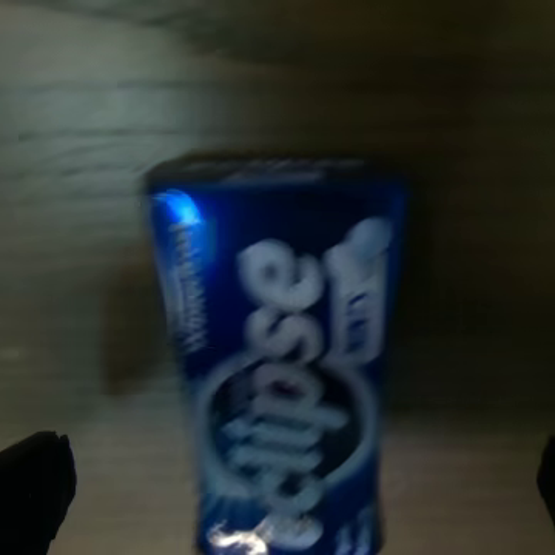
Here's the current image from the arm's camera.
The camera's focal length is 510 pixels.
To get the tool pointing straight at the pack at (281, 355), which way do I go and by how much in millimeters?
Left: 5 millimetres and up: 26 millimetres.

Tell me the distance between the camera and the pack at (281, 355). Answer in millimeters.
About 80 millimetres.

